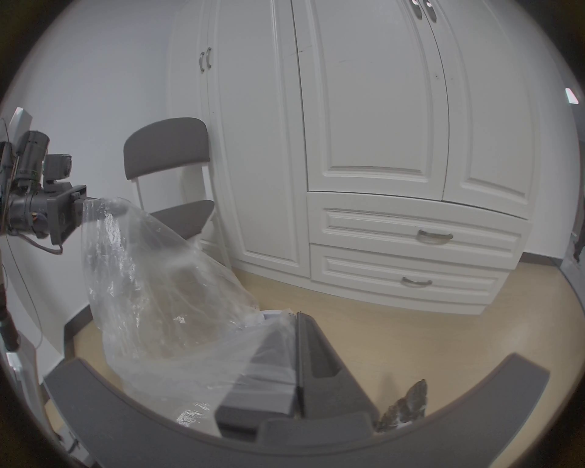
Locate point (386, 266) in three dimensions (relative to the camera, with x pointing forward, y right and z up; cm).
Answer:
(48.3, 31.9, -10.9)

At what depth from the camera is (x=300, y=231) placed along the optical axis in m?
0.571

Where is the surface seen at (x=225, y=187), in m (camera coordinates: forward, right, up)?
(0.632, -0.285, 0.202)

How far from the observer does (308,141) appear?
42.1cm

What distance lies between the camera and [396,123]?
30.4 cm

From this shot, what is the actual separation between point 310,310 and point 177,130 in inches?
35.50

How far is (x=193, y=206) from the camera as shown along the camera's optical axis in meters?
0.517

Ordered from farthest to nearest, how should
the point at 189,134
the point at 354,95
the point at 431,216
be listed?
the point at 189,134 → the point at 431,216 → the point at 354,95

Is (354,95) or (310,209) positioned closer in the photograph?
(354,95)

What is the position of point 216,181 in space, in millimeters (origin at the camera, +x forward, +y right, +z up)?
(642, -336, 234)

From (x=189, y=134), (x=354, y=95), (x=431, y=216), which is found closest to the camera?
(x=354, y=95)

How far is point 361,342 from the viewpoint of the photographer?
446 millimetres

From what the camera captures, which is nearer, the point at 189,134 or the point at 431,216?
the point at 431,216

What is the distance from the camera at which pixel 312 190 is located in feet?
1.587

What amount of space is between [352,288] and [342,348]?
234 millimetres

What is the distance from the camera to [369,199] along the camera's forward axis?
1.351 feet

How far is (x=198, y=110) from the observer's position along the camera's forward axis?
51.3 cm

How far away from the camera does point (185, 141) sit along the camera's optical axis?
0.490 m

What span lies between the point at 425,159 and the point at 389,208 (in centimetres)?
16.6

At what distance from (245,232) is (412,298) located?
74.8 cm

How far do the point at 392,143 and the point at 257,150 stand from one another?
0.419 meters

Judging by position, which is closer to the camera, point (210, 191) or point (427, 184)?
point (427, 184)

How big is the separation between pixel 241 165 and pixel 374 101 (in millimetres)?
483
